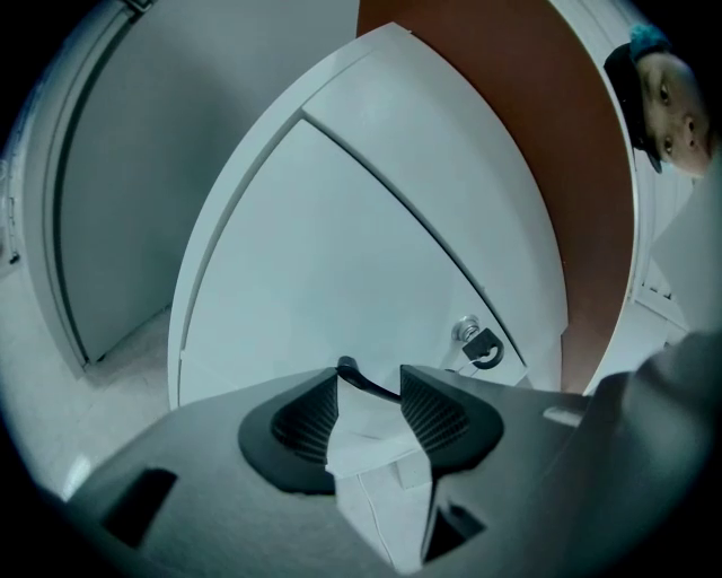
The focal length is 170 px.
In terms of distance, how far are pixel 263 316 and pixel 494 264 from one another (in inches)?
5.35

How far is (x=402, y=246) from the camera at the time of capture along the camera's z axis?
3.12 inches

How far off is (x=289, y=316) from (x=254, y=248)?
0.039 metres

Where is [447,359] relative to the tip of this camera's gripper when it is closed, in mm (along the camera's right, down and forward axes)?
(50, 1, 2)

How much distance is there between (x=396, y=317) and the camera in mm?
93

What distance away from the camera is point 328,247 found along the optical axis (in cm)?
7.5

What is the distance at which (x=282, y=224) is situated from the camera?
69 mm

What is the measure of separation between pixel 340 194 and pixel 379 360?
0.314ft

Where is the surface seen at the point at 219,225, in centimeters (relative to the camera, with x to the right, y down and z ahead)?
(-7.0, -2.8, 6.4)

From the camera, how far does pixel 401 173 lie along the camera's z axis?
6.6cm

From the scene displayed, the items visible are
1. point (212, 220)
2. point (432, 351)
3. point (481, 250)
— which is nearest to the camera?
point (212, 220)

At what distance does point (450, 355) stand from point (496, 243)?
8.1 cm

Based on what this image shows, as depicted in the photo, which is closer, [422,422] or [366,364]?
[422,422]

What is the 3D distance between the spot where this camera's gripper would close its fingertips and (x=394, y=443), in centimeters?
13.5

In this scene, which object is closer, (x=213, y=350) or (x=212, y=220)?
(x=212, y=220)

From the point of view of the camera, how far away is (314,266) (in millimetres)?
78

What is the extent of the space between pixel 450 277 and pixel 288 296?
0.283 ft

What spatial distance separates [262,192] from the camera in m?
0.063

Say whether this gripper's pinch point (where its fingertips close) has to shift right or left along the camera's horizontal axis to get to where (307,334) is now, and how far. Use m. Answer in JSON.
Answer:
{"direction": "left", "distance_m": 0.041}

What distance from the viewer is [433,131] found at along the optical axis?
60 millimetres

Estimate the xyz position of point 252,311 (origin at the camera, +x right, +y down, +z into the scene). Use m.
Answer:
(-0.062, 0.014, 0.082)

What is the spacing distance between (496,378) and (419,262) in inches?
6.32

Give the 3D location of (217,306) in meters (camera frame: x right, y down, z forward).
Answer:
(-0.085, 0.012, 0.078)

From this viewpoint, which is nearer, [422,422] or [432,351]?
[422,422]

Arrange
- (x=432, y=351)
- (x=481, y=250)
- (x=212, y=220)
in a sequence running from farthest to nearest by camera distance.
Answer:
(x=432, y=351), (x=481, y=250), (x=212, y=220)

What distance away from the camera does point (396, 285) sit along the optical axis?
0.086 metres

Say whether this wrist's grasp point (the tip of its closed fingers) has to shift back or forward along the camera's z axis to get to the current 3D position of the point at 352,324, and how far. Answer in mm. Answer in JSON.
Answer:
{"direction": "back", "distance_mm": 18}
